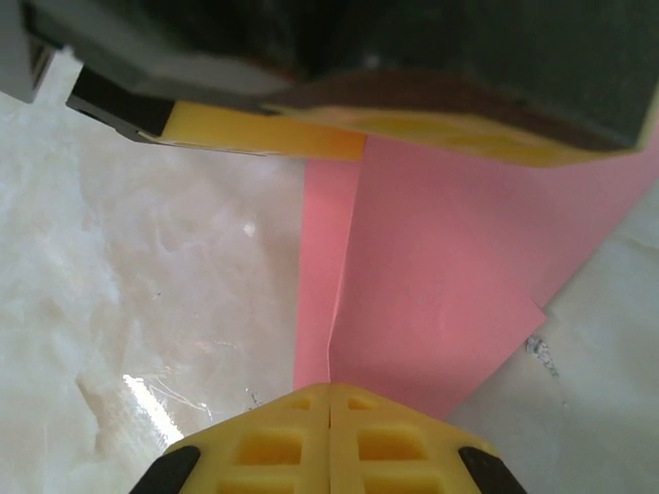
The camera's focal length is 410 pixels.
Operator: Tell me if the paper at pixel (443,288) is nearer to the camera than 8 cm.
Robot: No.
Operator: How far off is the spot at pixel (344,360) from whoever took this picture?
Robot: About 12.4 cm.
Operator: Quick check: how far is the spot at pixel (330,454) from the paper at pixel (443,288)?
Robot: About 7.5 cm.
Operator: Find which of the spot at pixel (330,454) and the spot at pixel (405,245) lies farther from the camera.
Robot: The spot at pixel (405,245).
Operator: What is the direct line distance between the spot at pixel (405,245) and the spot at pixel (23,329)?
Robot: About 13.6 cm.
